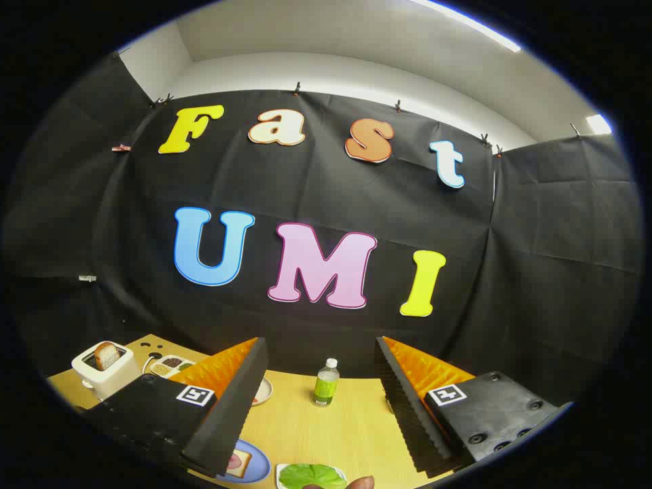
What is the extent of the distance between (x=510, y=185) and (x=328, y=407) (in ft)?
4.446

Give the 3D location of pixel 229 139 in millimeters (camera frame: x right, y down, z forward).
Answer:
(-404, -513, 782)

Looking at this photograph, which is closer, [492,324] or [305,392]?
[305,392]

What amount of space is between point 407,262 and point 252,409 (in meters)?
0.783

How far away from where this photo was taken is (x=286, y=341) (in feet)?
2.430

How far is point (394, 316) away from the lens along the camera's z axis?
30.98 inches

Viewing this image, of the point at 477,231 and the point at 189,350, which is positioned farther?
the point at 477,231

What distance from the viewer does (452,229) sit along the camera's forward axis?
2.748ft

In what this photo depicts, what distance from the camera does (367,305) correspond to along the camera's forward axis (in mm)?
777

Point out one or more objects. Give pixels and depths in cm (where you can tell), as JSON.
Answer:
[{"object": "small dish", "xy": [263, 392], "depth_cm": 52.1}, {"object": "brown bread slice", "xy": [105, 355]}, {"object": "green label", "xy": [325, 384], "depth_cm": 48.1}, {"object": "white tray", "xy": [285, 470]}, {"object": "wooden table", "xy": [333, 435]}, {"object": "pink topping", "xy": [238, 463]}]

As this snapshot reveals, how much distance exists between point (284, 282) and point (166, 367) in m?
0.564

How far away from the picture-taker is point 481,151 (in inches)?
35.10

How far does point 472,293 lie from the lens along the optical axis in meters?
0.845

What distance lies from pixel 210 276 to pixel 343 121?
2.969 feet

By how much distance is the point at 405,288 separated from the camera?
79.8cm

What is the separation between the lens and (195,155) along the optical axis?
0.765m

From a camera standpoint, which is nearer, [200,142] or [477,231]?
[200,142]

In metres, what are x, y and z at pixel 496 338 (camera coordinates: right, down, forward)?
(0.755, 0.466, 0.681)
